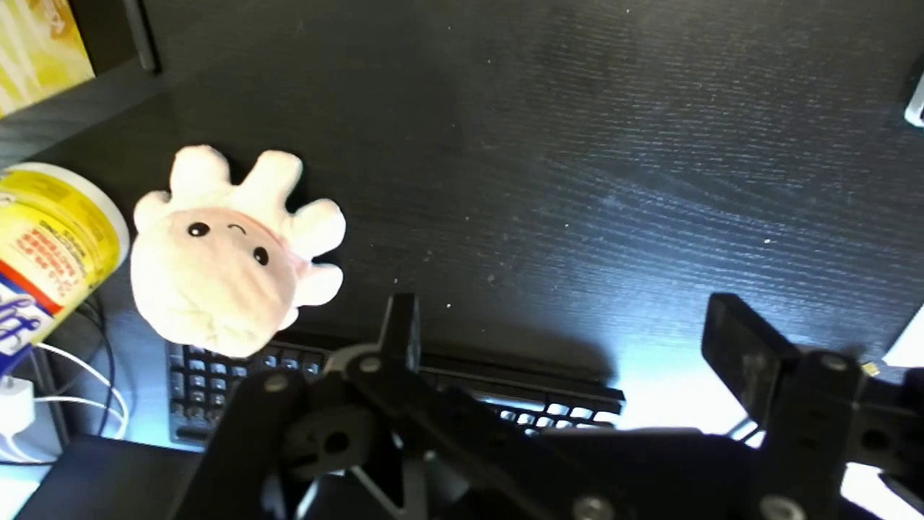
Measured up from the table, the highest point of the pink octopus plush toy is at 4.2 in.
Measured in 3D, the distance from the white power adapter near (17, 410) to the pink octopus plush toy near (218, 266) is 14.1 in.
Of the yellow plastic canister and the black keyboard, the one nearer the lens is the yellow plastic canister.
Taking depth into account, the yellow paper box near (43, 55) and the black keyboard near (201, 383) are 11.7 in apart.
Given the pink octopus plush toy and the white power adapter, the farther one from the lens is the white power adapter.
